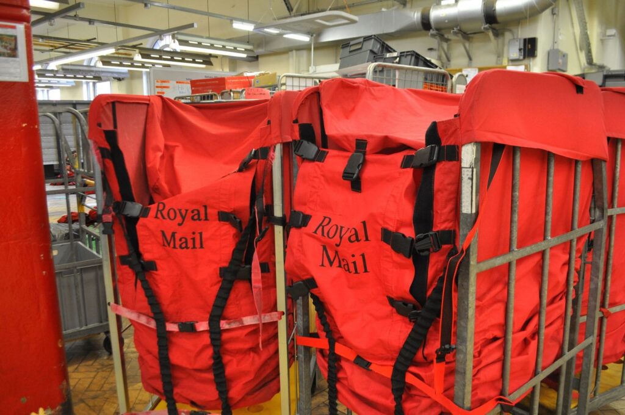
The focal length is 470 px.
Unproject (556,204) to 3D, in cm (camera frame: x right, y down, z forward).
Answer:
(96, -1, 184)

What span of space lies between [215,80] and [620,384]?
488 centimetres

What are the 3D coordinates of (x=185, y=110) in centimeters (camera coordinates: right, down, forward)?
(-63, -48, 233)

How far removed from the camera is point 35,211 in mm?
2088

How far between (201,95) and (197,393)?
3442 mm

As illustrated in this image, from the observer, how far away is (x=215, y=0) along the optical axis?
13.8 m

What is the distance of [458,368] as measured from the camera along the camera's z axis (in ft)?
4.86

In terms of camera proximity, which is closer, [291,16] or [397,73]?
[397,73]

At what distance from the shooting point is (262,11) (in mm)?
12781

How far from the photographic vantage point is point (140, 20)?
15992 millimetres

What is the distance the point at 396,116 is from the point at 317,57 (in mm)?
11065

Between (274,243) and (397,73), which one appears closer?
(274,243)

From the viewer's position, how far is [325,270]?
177 centimetres

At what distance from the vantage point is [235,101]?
2299mm

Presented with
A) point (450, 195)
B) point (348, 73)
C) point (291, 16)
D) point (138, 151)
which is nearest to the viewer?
point (450, 195)

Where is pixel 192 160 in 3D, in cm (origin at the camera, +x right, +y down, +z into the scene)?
(-58, -23, 228)

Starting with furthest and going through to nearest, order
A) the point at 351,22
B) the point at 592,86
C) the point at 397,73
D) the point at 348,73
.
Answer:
the point at 351,22 > the point at 348,73 > the point at 397,73 > the point at 592,86

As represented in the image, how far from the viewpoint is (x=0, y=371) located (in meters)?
2.06

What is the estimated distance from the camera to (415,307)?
1563 mm

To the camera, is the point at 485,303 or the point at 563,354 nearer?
the point at 485,303

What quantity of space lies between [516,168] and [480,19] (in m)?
7.72

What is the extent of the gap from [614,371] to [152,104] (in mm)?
3013

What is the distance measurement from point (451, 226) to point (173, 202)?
119 centimetres
